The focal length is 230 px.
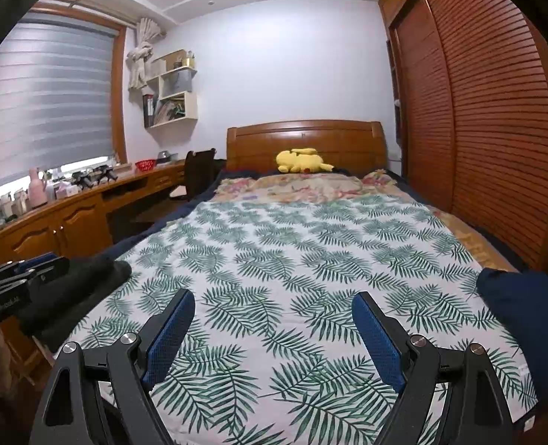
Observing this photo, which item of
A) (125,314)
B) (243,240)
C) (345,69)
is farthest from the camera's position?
(345,69)

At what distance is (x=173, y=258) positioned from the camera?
69.5 cm

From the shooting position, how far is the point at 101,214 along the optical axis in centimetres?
113.8

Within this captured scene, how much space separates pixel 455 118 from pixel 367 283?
3.211ft

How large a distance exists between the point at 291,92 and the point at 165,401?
2.272 metres

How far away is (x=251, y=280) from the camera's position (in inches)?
22.39

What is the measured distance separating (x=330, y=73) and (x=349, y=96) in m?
0.292

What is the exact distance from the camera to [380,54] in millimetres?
1590

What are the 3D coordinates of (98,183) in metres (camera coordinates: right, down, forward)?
(-1.320, -0.309, 1.342)

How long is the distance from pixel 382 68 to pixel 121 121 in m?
2.497

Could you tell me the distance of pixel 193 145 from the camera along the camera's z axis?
87.85 inches

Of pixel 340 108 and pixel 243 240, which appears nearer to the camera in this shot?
pixel 243 240

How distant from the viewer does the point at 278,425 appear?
0.201 m

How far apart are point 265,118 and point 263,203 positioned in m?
1.173

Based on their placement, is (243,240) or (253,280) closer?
(253,280)

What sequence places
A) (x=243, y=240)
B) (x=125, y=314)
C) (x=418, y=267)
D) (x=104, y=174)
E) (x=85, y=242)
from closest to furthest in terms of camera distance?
(x=125, y=314)
(x=418, y=267)
(x=243, y=240)
(x=85, y=242)
(x=104, y=174)

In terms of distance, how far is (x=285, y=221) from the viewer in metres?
0.973

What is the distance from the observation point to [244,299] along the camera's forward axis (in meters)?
0.493

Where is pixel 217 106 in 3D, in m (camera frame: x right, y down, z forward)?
(-0.569, -1.179, 2.057)

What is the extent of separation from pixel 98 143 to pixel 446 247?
2.365m

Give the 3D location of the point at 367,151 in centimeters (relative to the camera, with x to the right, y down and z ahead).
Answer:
(83.9, -64.6, 186.5)

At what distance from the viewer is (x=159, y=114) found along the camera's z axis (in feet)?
6.427

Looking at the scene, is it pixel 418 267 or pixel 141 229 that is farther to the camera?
pixel 141 229
